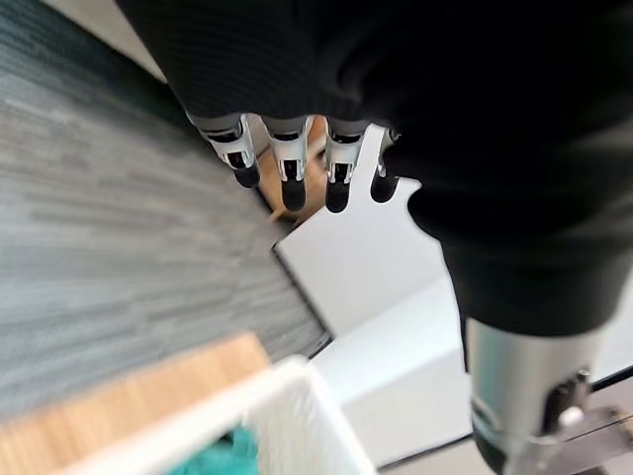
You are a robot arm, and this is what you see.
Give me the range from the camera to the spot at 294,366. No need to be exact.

28 cm.

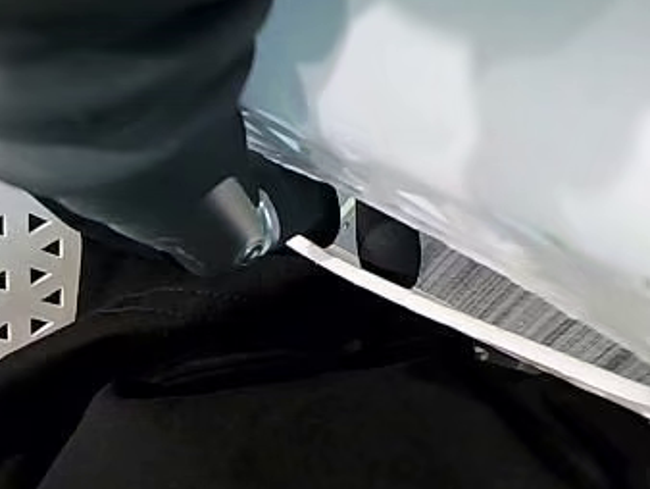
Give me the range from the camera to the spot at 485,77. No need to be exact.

6 cm.

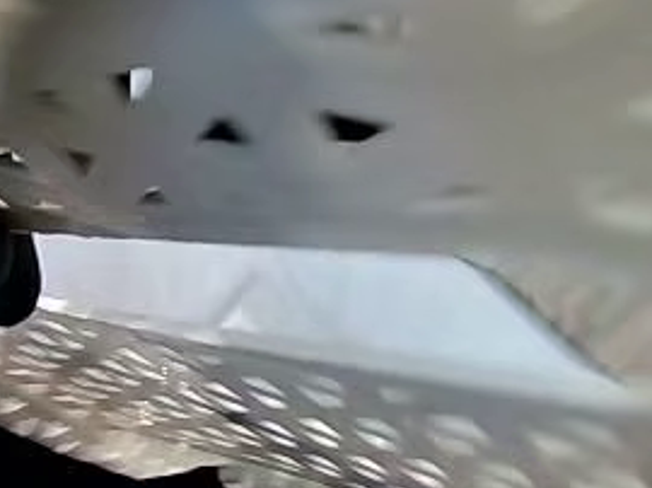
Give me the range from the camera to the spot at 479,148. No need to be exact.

7 cm.

